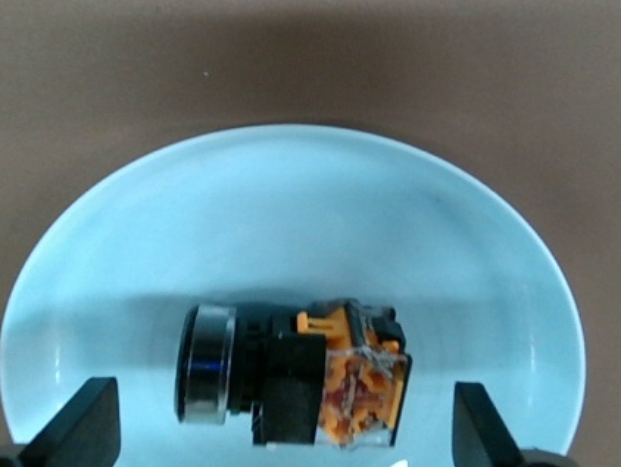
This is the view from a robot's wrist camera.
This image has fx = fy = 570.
the point at (453, 31) → the switch at (296, 374) length (cm): 11
the switch at (296, 374) z-depth (cm): 17
the plate at (296, 208) z-depth (cm): 18
lens-to-point at (295, 276) distance (cm): 19
camera depth of the point at (487, 184) (cm): 18
more remote of the point at (146, 419) and the point at (242, 397): point at (146, 419)
the plate at (296, 208)–the point at (72, 453) distance (cm): 9
